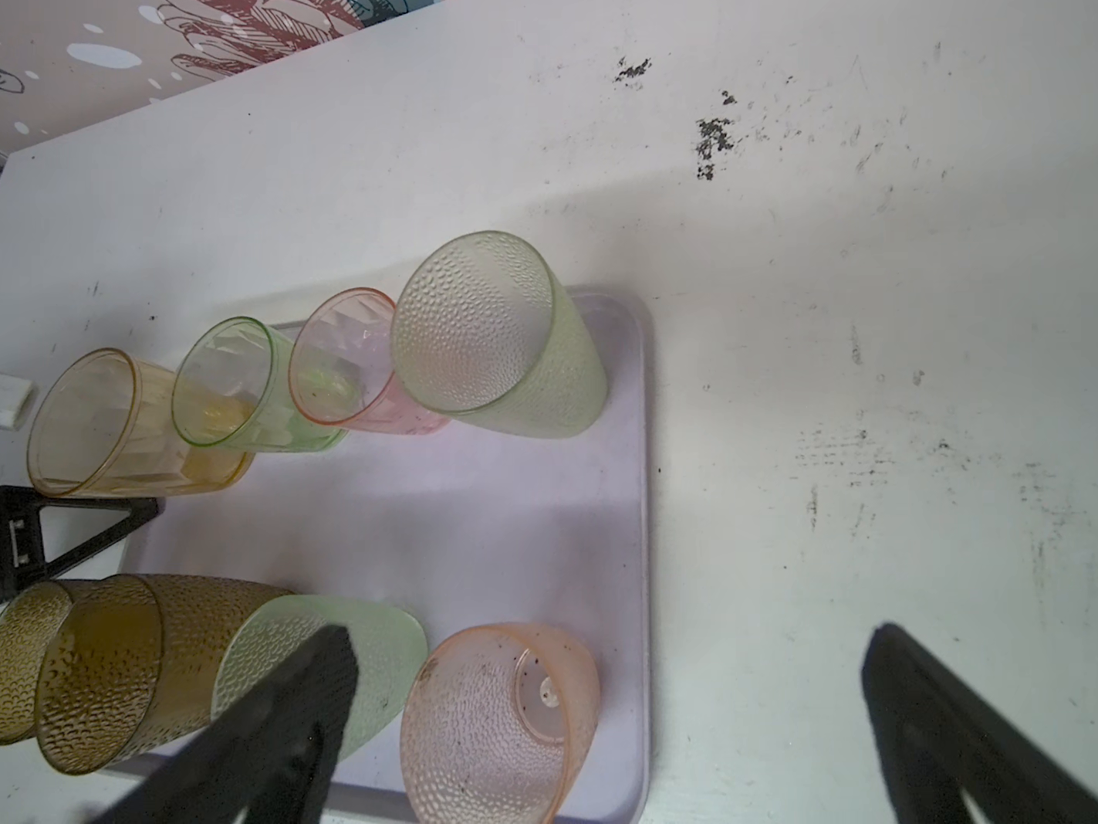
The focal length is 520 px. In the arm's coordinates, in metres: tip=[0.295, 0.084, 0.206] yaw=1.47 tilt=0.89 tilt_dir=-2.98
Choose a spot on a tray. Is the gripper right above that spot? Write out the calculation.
Tray: at (470, 526)
Going straight down, the gripper lands at: (722, 598)
Gap right in the picture: about -0.147 m
Gap up in the picture: about 0.037 m
Picture right, in the arm's axes = (cos(yaw), sin(yaw)) = (cos(1.47), sin(1.47)) = (0.101, 0.995)
Picture up, in the arm's axes = (-sin(yaw), cos(yaw)) = (-0.995, 0.101)
Move = gap right * picture right + gap up * picture up = -0.147 * (0.101, 0.995) + 0.037 * (-0.995, 0.101) = (-0.052, -0.143) m
Target = tip + move = (0.295, 0.084) + (-0.052, -0.143) = (0.243, -0.059) m
Length of the move = sqrt((-0.052)^2 + (-0.143)^2) = 0.152 m
Lined up (within 0.02 m)? 0.152 >= 0.02, so no
